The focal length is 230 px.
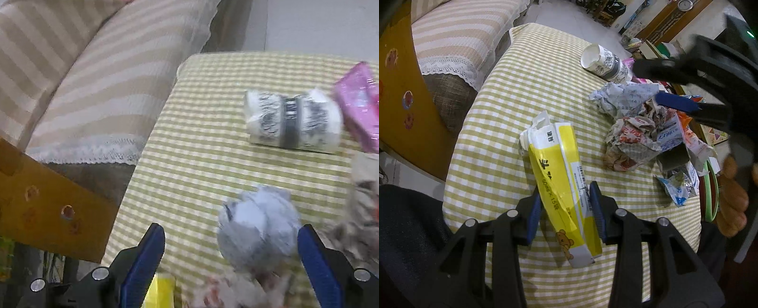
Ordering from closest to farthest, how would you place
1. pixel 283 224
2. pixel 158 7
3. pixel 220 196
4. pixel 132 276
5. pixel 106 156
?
pixel 132 276 < pixel 283 224 < pixel 220 196 < pixel 106 156 < pixel 158 7

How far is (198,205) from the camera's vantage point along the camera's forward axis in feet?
0.718

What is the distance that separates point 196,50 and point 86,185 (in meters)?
0.424

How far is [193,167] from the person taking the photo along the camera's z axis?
0.801ft

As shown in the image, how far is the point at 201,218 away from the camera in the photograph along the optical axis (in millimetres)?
212

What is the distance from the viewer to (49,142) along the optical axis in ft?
1.889

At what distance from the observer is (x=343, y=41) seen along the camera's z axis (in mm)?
806

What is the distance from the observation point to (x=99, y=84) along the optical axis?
580 mm

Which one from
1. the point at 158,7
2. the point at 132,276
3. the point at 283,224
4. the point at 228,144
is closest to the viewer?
the point at 132,276

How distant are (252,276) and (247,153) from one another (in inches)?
4.84

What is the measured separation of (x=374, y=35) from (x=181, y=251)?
4.048ft

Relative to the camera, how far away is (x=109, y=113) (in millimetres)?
481

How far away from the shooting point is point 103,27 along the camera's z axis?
3.040 ft

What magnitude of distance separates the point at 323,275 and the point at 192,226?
15.3 cm

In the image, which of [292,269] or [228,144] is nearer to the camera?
[292,269]

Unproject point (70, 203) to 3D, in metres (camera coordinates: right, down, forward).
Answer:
(-0.183, 0.070, 0.317)

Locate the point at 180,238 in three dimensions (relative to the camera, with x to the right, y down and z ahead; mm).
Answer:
(-10, 79, 211)

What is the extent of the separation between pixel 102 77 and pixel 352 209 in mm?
645

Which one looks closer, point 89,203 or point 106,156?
point 89,203

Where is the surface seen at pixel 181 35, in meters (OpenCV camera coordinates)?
(-0.030, -0.305, 0.552)

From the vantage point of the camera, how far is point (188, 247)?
8.01 inches

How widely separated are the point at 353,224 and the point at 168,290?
0.155 m
